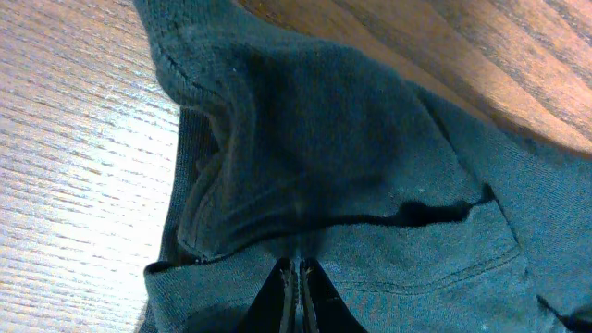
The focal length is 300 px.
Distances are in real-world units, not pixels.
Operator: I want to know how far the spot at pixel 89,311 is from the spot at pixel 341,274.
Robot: 0.097 meters
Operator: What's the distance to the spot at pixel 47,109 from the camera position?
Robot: 0.088 meters
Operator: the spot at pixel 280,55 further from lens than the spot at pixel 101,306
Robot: no
